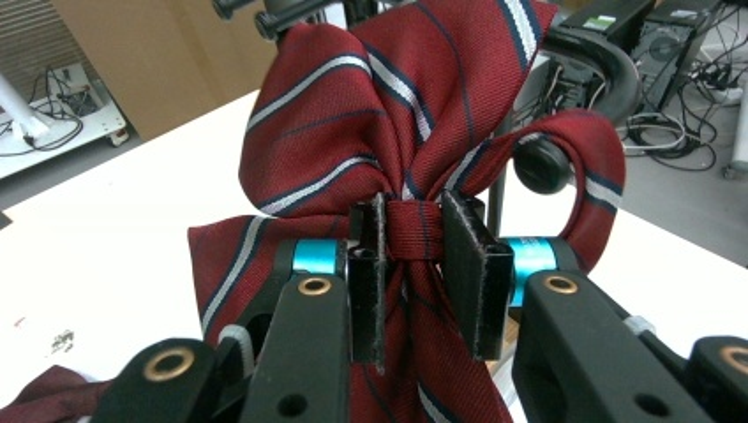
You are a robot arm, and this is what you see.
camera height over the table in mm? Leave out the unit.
243
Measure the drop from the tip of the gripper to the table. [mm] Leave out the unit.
158
